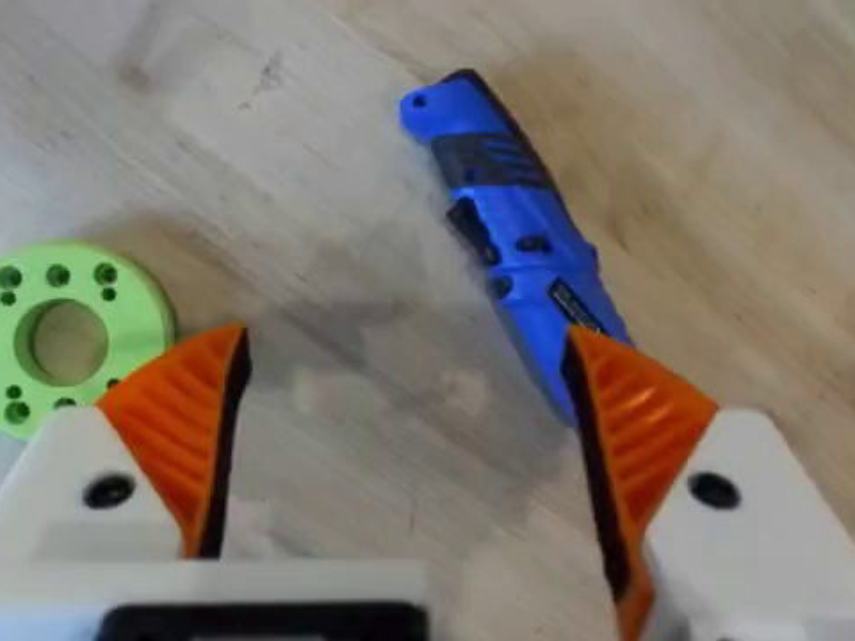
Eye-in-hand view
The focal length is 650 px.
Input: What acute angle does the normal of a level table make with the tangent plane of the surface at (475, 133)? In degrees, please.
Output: 80
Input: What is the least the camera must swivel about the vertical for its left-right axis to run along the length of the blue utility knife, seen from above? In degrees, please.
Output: 61
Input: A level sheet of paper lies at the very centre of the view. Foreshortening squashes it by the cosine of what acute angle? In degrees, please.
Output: 14
